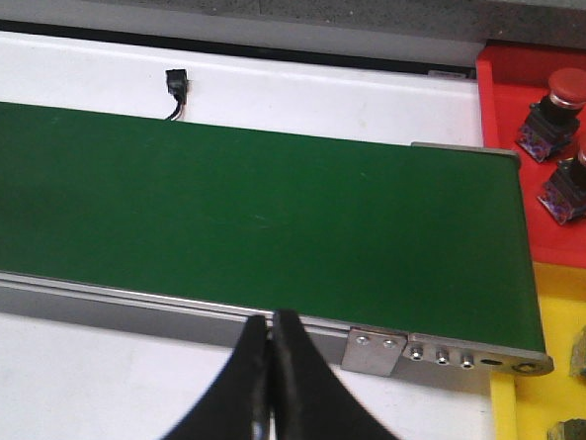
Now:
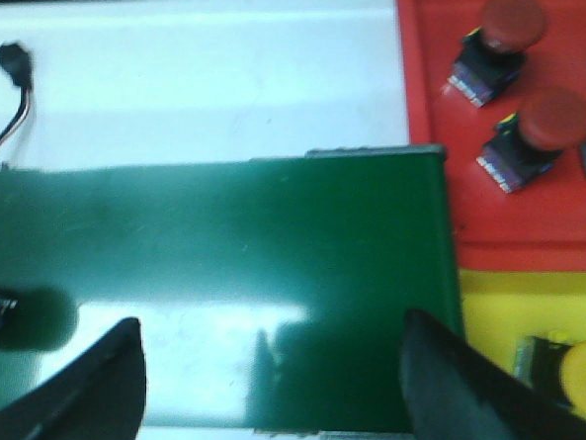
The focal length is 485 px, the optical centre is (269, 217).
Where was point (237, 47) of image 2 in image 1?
[347, 100]
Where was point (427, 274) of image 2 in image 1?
[505, 235]
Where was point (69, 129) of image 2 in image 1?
hidden
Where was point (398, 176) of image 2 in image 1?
[483, 168]
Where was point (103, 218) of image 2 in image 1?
[248, 160]
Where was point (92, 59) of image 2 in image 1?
[234, 91]
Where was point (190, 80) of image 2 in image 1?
[307, 114]
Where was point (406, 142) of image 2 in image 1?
hidden
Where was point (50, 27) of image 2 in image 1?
[207, 68]
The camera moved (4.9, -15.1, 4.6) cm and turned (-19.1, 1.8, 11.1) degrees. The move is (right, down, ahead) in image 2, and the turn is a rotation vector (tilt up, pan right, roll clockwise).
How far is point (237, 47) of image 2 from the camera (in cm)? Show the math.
Same point in image 1: (347, 100)
Lens distortion: small
Without the rotation = (347, 100) rotated by (19.1, -1.8, -11.1) degrees = (298, -106)
Shift in y = -106 − 47 = -153 px
Pixels from centre = -106 − 217 = -323 px
Depth = (focal length × move down − pixels from centre × move ahead) ÷ shift = (485 × (-15.1) − (-323) × 4.6) ÷ (-153) = (-7323.5 − (-1485.8)) ÷ (-153) = -5837.7 ÷ (-153) = 38.2 cm
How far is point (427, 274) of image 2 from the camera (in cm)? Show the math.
Same point in image 1: (505, 235)
Lens distortion: small
Without the rotation = (505, 235) rotated by (19.1, -1.8, -11.1) degrees = (483, 23)
Shift in y = 23 − 274 = -251 px
Pixels from centre = 23 − 217 = -194 px
Depth = (focal length × move down − pixels from centre × move ahead) ÷ shift = (485 × (-15.1) − (-194) × 4.6) ÷ (-251) = (-7323.5 − (-892.4)) ÷ (-251) = -6431.1 ÷ (-251) = 25.6 cm
